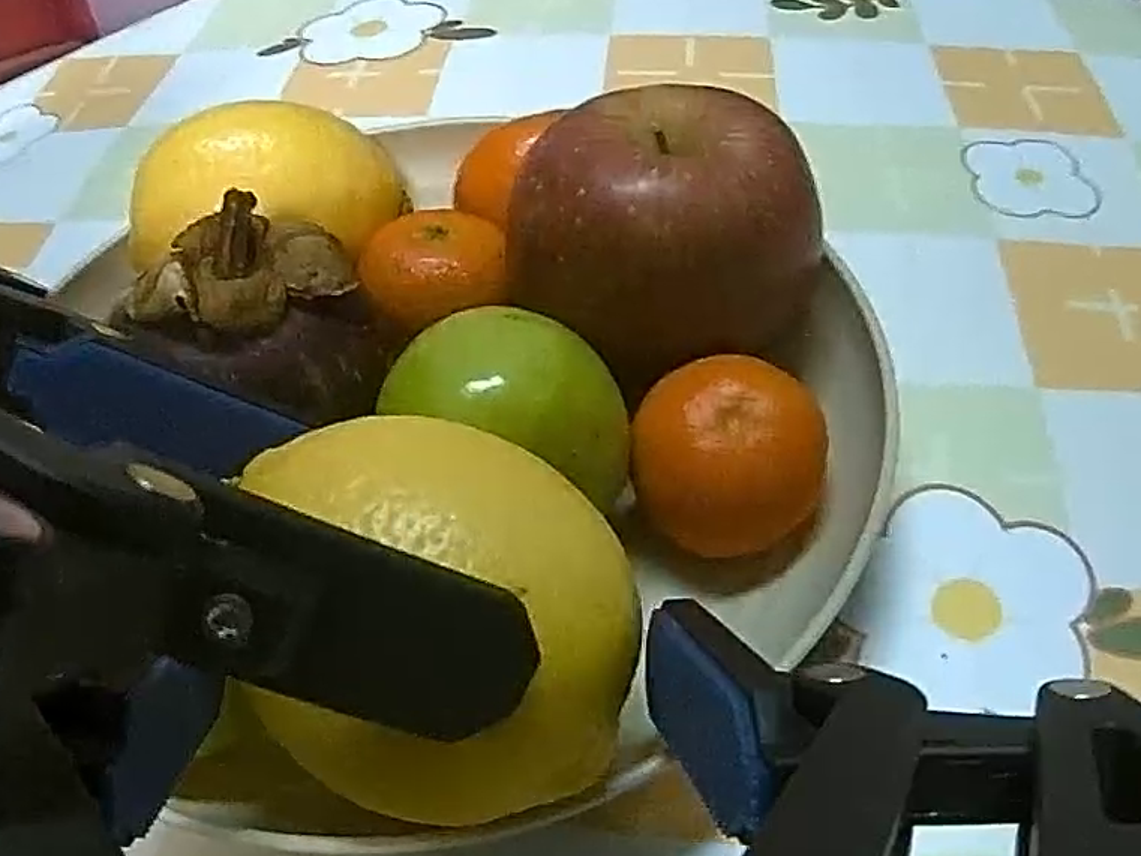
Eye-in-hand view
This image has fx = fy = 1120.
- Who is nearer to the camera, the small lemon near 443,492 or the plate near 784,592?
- The small lemon.
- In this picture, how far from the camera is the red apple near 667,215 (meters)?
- 0.193 meters.
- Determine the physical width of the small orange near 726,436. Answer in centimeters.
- 3.4 centimeters.
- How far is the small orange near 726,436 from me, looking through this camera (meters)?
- 0.182 meters.
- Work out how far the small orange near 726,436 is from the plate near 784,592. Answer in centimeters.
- 2.9 centimeters.
